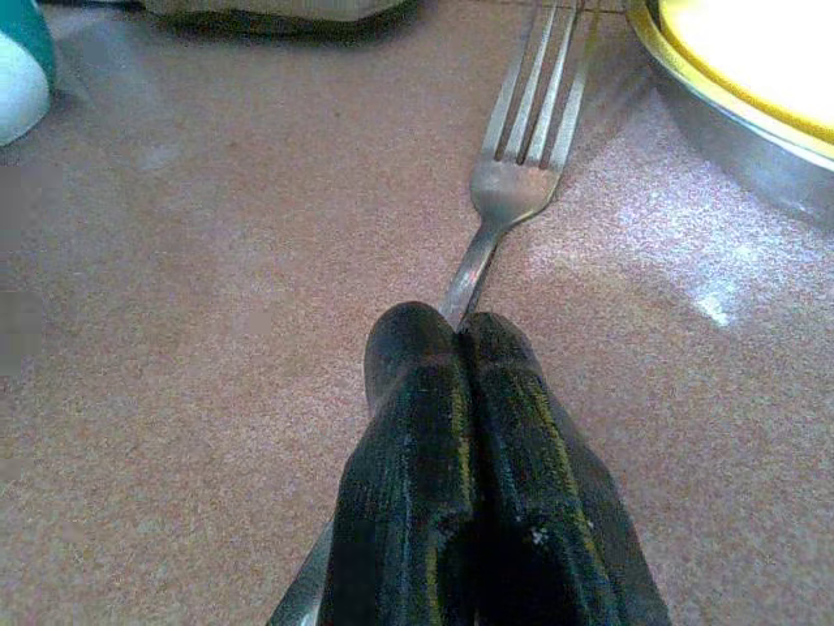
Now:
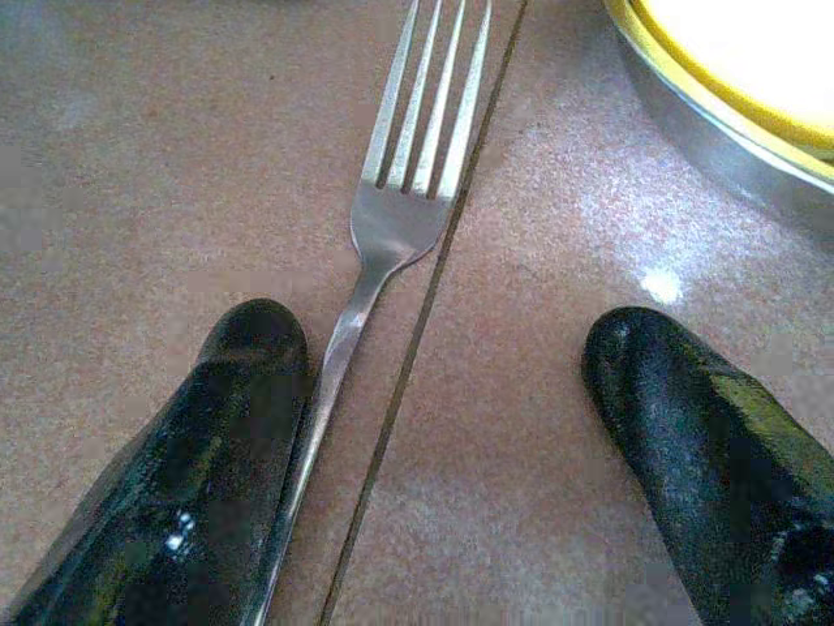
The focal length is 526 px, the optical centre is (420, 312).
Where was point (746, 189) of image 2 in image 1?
[787, 197]
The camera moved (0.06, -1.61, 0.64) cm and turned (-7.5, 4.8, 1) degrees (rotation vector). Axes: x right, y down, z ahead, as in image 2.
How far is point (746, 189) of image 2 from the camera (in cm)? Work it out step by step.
Match in image 1: (787, 197)
Lens distortion: small
Corrected for the turn = (787, 197) rotated by (7.5, -4.8, -1) degrees = (735, 125)
Parallax in y = 125 - 189 = -64 px
Pixels from centre = 125 - 312 = -187 px
Depth = (focal length * move down - pixels from centre * move ahead) / parallax = (526 * (-1.61) - (-187) * 0.64) / (-64) = (-846.86 - (-119.68)) / (-64) = -727.18 / (-64) = 11.4 cm
